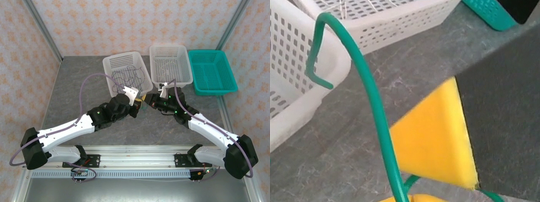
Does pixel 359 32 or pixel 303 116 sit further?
pixel 359 32

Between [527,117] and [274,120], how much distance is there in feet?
0.671

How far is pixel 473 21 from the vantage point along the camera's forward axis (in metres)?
0.524

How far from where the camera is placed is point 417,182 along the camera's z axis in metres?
0.340

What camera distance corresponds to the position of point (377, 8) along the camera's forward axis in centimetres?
48.7

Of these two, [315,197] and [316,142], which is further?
[316,142]

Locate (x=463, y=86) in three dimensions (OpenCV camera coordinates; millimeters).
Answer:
(18, -4, 94)

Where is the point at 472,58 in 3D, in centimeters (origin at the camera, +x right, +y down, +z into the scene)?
(10.6, -6.6, 47.0)

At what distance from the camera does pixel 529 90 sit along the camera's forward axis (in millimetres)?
90

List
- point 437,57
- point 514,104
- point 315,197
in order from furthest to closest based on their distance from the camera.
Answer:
point 437,57, point 315,197, point 514,104

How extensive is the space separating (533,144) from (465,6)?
49.8cm

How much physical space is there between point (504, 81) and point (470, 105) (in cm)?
1.3

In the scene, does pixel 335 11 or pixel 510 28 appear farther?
pixel 510 28

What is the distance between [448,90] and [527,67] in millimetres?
25

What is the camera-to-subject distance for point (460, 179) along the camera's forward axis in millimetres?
91

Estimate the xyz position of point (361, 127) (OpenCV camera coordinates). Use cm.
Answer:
(-5.3, 3.2, 36.7)

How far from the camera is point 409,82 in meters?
0.421

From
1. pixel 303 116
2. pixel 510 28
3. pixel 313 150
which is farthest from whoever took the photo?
pixel 510 28

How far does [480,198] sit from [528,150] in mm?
278

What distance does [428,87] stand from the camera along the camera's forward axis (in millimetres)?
421

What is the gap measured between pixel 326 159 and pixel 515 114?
28.1 cm

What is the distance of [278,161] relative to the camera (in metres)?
0.326

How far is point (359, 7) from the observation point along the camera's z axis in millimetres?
481
